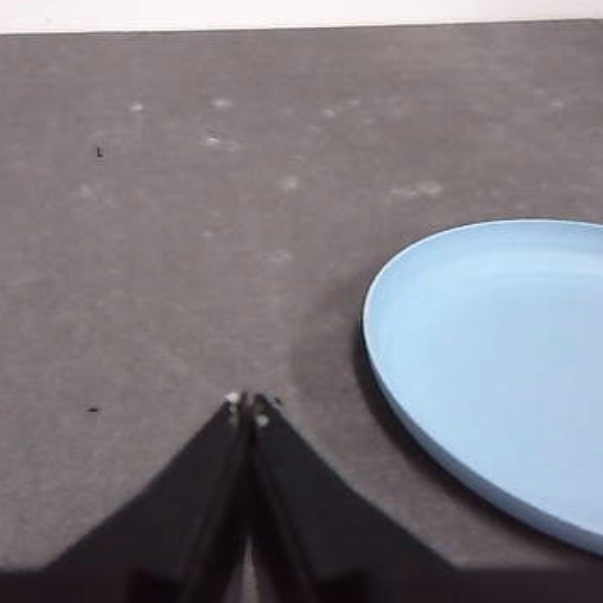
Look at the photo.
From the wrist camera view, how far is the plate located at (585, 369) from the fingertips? roughly 9.5 in
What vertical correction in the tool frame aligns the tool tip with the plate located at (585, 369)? 3.3 in down
